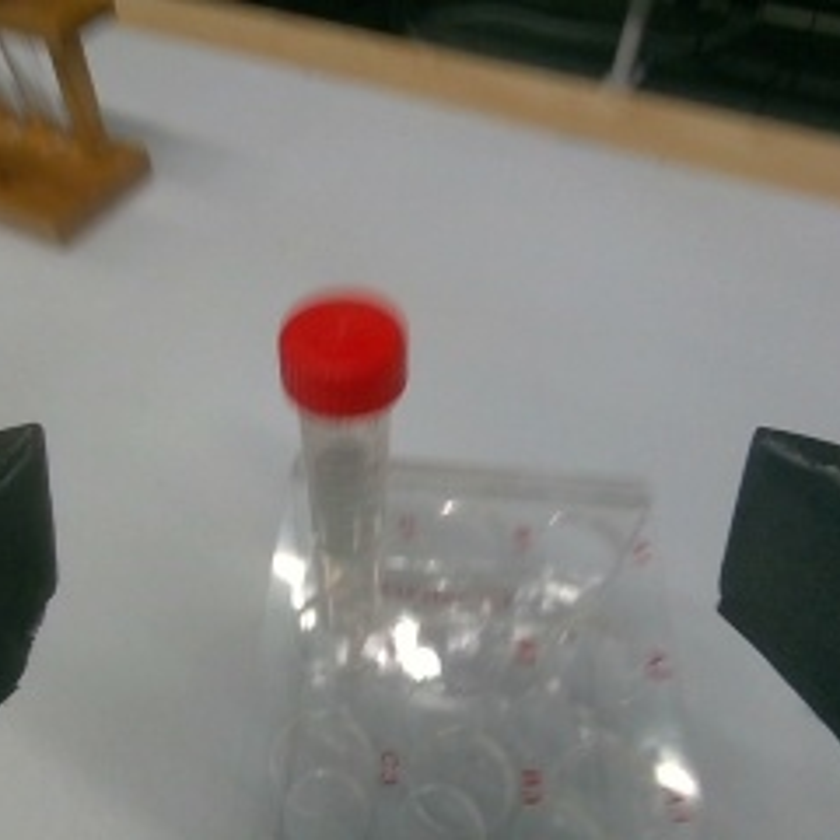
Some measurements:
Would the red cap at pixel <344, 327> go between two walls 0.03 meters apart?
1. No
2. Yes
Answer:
2
